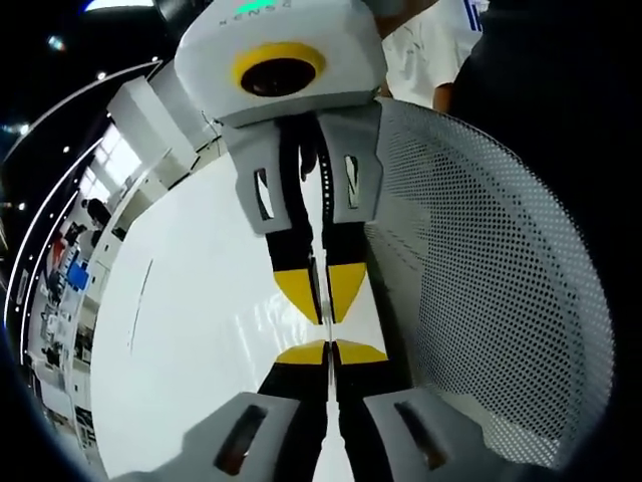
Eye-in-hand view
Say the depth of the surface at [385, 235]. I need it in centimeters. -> 24.7 centimeters
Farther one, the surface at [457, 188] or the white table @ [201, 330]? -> The white table @ [201, 330]
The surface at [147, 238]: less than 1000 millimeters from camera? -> Yes
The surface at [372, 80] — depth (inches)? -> 2.5 inches
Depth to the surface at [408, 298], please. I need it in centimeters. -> 21.4 centimeters
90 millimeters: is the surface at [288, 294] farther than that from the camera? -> Yes
